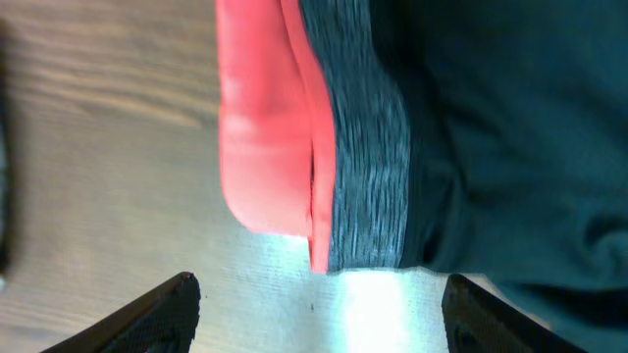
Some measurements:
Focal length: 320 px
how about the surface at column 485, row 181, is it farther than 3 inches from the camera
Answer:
Yep.
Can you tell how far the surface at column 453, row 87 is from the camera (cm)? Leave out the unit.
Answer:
17
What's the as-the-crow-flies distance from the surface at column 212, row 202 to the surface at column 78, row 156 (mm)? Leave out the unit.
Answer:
93
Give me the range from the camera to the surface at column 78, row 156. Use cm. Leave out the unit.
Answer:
21
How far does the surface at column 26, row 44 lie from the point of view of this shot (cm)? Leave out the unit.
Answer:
19
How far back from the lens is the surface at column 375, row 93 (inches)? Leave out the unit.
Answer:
5
